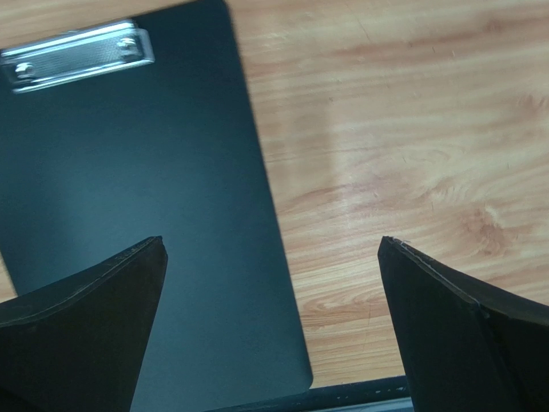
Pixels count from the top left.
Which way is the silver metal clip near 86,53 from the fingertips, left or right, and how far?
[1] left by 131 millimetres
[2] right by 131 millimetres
[1]
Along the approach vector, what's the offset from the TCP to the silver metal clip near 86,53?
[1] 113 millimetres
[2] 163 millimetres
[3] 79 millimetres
[2]
